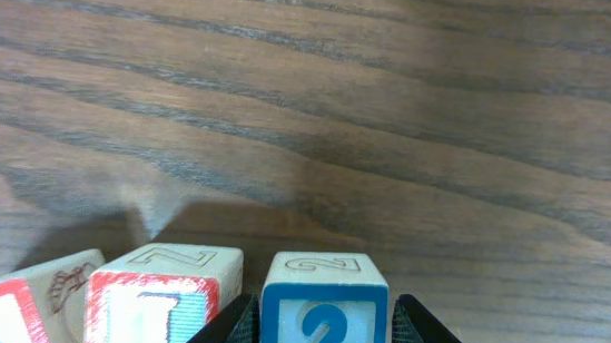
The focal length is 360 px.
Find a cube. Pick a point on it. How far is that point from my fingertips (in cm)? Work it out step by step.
Where the fingertips would meet: at (319, 313), depth ≈ 9.5 cm
Cube: at (324, 296), depth ≈ 8.3 cm
Forward = object depth − fingertip depth = 8.3 − 9.5 = -1.2 cm
Right of the fingertips ≈ 0.1 cm
Down from the fingertips ≈ -0.8 cm
Distance = √(forward² + right² + down²) = √((-1.2)² + 0.1² + (-0.8)²) = 1.4 cm
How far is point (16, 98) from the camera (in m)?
0.107
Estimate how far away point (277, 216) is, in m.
0.112
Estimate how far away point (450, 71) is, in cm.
11.2
